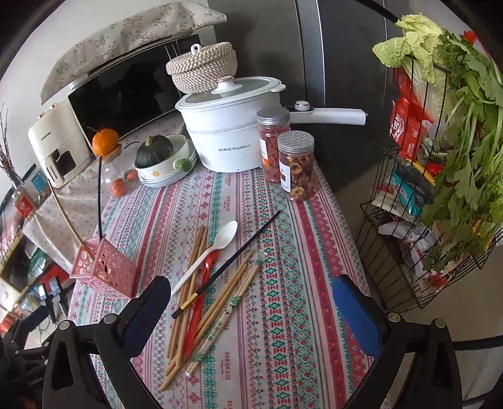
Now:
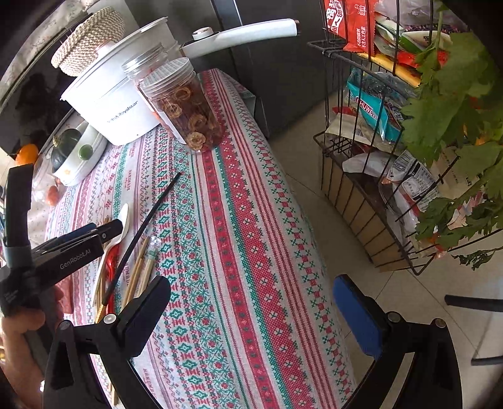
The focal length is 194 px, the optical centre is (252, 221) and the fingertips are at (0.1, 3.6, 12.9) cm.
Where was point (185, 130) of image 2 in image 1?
[295, 183]
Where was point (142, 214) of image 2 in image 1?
[245, 233]
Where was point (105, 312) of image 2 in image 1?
[195, 300]
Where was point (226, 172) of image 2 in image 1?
[315, 219]
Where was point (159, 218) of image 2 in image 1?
[263, 239]
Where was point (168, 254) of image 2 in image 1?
[271, 264]
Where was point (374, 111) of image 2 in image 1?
[407, 195]
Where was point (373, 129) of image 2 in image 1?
[404, 206]
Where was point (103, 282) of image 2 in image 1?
[195, 277]
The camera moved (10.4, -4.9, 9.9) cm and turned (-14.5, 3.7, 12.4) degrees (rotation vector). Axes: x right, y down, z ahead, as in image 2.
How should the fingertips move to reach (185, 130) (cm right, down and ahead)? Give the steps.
Match in image 1: (295, 183)
Lens distortion: too large to triangulate
Estimated depth ≈ 19.3 cm
Right of the camera ≈ -7.6 cm
Down from the camera ≈ -10.3 cm
From the fingertips = (right, down, depth) − fingertips = (-7.6, -10.3, 19.3) − (0.1, 3.6, 12.9) = (-7.7, -13.9, 6.4) cm
If I closed now, would that point be between the fingertips? no
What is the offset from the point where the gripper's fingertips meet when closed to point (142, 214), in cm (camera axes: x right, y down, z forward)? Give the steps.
Match in image 1: (245, 233)
Lens distortion: too large to triangulate
Estimated depth ≈ 22.0 cm
Right of the camera ≈ -14.2 cm
Down from the camera ≈ -0.8 cm
From the fingertips = (right, down, depth) − fingertips = (-14.2, -0.8, 22.0) − (0.1, 3.6, 12.9) = (-14.3, -4.4, 9.1) cm
If I closed now, would that point be between the fingertips? no
